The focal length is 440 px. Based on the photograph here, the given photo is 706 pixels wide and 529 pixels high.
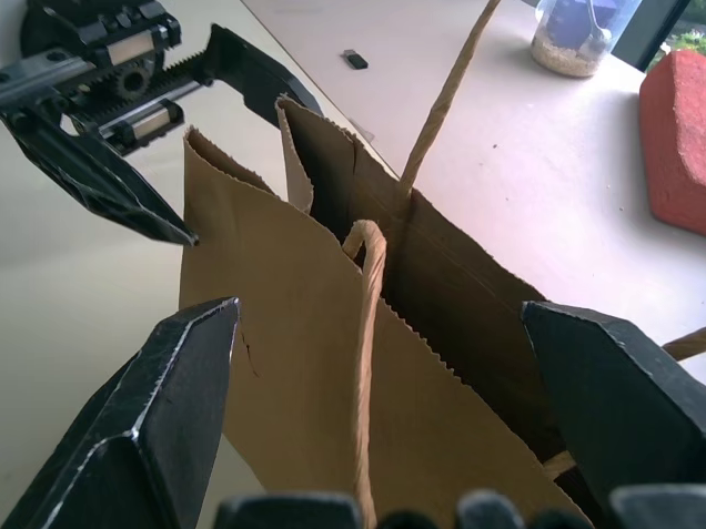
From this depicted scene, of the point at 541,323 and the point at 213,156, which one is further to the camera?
the point at 213,156

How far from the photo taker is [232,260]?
15.1 centimetres

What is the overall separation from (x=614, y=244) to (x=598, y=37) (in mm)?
281

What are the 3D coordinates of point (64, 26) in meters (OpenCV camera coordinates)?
(-0.096, -0.079, 0.143)

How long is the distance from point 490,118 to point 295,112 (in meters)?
0.325

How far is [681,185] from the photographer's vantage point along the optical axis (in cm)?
33.2

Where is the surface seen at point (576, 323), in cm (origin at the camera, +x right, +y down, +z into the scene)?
(4.1, 1.1, 8.1)

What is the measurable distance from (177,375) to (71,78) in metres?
0.131

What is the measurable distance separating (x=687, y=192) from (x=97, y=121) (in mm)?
385

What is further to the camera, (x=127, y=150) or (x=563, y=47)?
(x=563, y=47)

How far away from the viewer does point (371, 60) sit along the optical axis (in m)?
0.462

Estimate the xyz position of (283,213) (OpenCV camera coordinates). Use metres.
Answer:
(-0.019, -0.014, 0.121)

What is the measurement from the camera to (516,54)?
1.712 ft

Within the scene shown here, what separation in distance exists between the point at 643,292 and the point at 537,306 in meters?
0.259

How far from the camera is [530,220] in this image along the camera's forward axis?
0.333 m

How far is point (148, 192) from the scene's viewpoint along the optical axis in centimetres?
14.6

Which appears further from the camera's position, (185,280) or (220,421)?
(185,280)

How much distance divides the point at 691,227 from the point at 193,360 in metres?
0.398

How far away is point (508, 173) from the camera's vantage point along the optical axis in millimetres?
368

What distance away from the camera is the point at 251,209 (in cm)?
13.2

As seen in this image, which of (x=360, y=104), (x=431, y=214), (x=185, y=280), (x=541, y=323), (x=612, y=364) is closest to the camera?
(x=612, y=364)

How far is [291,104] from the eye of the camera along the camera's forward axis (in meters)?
0.147

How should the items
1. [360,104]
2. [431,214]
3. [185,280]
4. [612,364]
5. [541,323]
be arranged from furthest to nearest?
[360,104] > [185,280] > [431,214] > [541,323] > [612,364]
